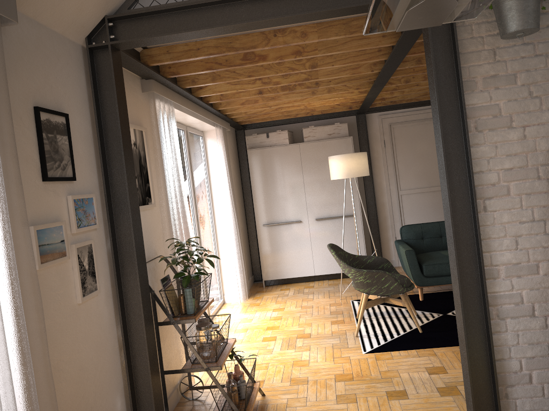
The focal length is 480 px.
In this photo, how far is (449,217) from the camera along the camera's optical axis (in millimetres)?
2457

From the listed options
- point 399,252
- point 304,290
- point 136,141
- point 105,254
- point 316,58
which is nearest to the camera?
point 105,254

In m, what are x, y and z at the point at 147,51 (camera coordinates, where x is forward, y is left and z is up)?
(3.19, 0.85, 0.90)

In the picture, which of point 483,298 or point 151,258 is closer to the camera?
point 483,298

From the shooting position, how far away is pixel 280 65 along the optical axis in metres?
3.92

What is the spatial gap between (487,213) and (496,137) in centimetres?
40

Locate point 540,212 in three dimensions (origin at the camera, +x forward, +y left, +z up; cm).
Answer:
(248, -139, -14)

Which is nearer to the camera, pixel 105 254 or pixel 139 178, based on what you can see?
pixel 105 254

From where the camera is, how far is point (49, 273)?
81.7 inches

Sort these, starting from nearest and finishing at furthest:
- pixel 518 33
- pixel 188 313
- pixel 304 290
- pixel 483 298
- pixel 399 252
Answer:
1. pixel 518 33
2. pixel 483 298
3. pixel 188 313
4. pixel 399 252
5. pixel 304 290

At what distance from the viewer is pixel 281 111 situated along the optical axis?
6.03m

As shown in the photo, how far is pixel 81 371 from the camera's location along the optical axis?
2.24 meters

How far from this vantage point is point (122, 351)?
2677mm

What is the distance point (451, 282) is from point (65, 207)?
4.21 metres

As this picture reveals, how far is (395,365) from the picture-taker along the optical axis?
3601 mm

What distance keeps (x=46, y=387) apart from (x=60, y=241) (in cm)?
62

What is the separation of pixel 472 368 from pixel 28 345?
2109mm

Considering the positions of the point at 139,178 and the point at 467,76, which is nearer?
the point at 467,76

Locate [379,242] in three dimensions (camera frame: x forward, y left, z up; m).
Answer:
(7.14, -1.58, -0.86)

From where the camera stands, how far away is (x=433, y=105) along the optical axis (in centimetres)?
249

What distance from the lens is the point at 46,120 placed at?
2.18 meters

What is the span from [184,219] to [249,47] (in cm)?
154

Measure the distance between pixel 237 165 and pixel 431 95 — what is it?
481 centimetres
